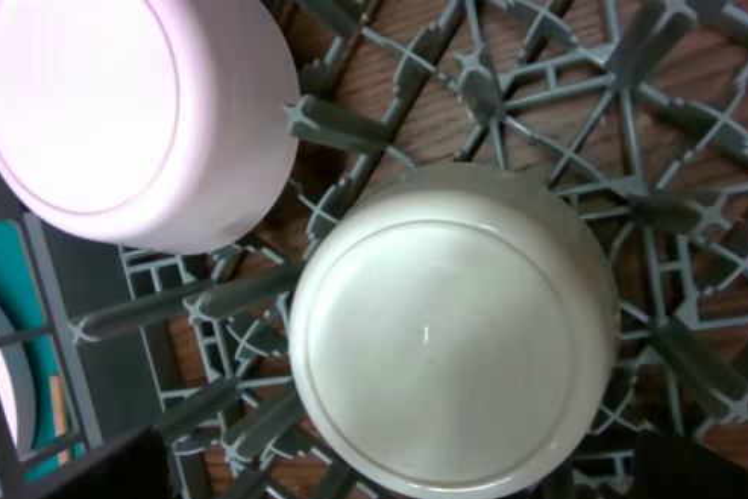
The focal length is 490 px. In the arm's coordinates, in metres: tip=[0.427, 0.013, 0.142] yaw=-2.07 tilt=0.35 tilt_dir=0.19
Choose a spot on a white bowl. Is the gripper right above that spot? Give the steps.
White bowl: at (454, 313)
Going straight down, the gripper lands at: (440, 364)
Error right in the picture ≈ 0.003 m
Error up in the picture ≈ 0.015 m
Picture right, in the arm's axes = (cos(yaw), sin(yaw)) = (cos(-2.07), sin(-2.07)) = (-0.479, -0.878)
Picture up, in the arm's axes = (-sin(yaw), cos(yaw)) = (0.878, -0.479)
Move = error right * picture right + error up * picture up = 0.003 * (-0.479, -0.878) + 0.015 * (0.878, -0.479) = (0.012, -0.010) m
Goal = tip + move = (0.427, 0.013) + (0.012, -0.010) = (0.439, 0.003) m
Distance to move = sqrt(0.012^2 + (-0.010)^2) = 0.016 m
Lined up (within 0.02 m)? 0.016 < 0.02, so yes
